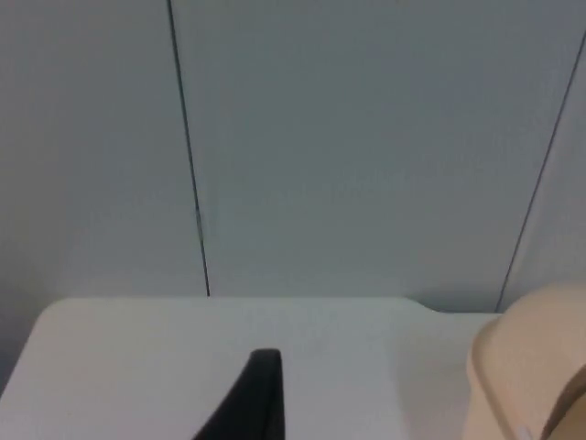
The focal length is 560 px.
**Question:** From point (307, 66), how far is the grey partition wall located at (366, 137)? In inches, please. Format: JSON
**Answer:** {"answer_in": 4.1}

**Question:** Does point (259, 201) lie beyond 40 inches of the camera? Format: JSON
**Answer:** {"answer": false}

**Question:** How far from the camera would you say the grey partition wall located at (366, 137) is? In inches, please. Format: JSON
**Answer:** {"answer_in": 23.9}

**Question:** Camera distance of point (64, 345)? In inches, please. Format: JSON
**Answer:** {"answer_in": 27.3}

